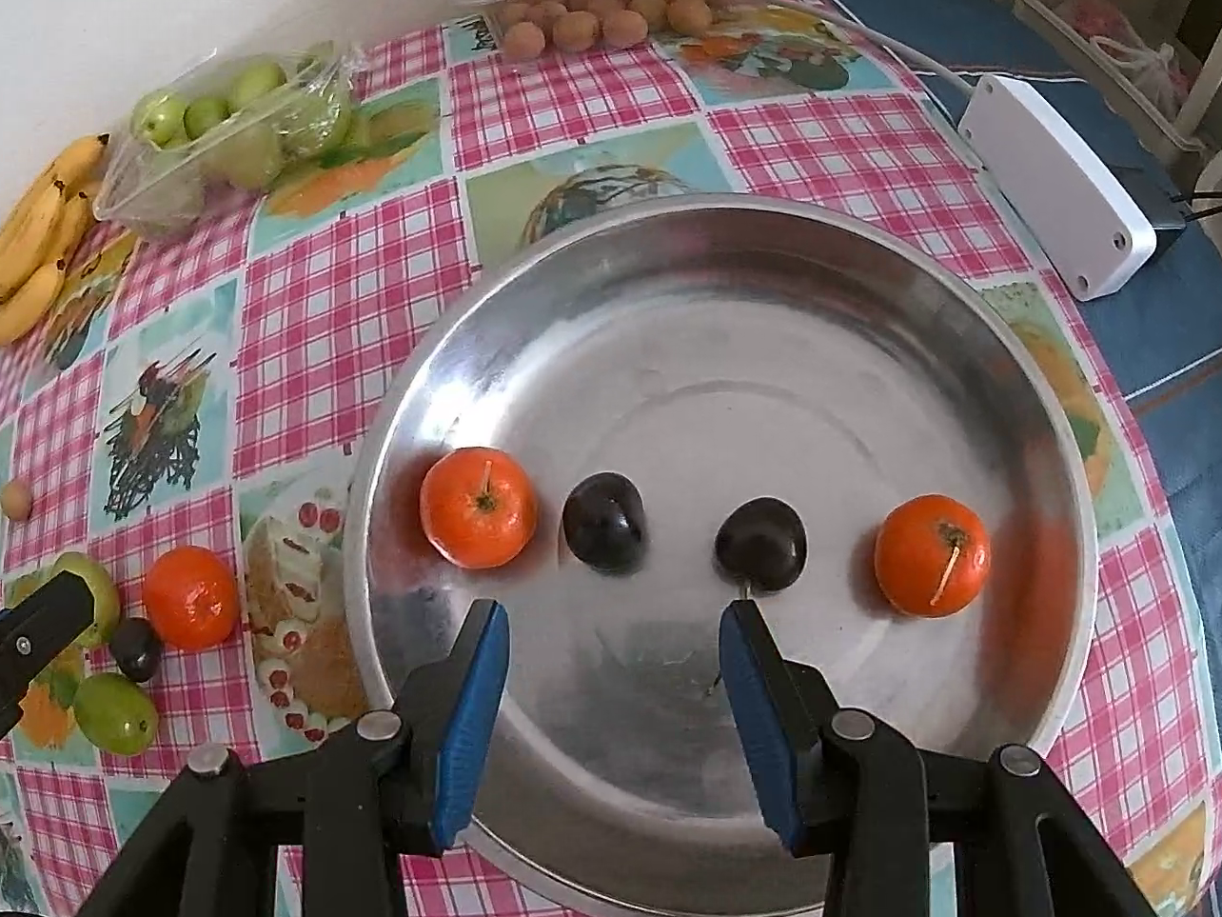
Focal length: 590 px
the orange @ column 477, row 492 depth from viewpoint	0.17m.
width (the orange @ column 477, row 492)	0.04m.
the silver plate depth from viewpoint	0.21m.
